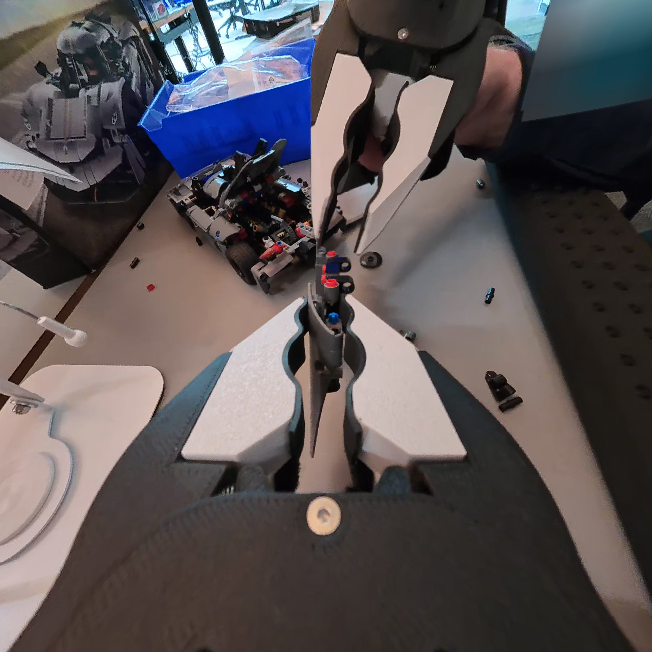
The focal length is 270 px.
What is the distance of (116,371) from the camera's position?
271 mm

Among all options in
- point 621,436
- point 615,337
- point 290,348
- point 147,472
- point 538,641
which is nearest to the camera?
point 538,641

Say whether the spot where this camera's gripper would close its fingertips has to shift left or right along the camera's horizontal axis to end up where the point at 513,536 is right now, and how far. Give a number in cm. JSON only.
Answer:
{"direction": "right", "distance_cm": 3.4}

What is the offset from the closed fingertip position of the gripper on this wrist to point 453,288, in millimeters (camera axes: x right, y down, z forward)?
(122, -21, 111)

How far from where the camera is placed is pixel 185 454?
0.207 feet

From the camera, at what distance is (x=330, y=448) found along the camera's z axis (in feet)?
0.66

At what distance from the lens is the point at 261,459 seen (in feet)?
0.22

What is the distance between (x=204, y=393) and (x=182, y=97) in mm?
464

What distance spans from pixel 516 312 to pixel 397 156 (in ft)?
0.56

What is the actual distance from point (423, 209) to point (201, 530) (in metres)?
0.36

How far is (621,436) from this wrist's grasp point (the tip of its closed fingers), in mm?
194

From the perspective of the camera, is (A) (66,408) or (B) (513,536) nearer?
(B) (513,536)

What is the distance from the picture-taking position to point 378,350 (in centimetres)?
9.4

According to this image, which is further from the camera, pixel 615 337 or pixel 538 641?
pixel 615 337

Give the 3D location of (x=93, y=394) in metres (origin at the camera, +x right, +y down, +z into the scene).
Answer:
(-0.220, 0.065, 0.260)

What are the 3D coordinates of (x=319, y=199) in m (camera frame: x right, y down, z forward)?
(-0.004, -0.075, 0.162)

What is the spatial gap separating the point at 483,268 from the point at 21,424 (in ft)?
1.50

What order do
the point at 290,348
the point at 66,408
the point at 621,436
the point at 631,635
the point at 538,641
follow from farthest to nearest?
1. the point at 66,408
2. the point at 621,436
3. the point at 631,635
4. the point at 290,348
5. the point at 538,641

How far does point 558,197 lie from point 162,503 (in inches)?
15.06

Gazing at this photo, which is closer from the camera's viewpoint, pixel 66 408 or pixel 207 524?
pixel 207 524

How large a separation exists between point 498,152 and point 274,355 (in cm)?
31.6

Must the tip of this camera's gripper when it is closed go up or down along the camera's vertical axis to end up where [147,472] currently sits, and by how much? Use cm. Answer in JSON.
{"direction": "down", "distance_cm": 4.7}

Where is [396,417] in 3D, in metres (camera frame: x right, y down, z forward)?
(0.018, 0.024, 0.072)

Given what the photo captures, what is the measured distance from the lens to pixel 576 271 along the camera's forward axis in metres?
0.22

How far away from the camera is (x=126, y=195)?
16.55 inches

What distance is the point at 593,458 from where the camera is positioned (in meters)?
0.17

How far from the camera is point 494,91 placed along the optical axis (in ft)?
0.72
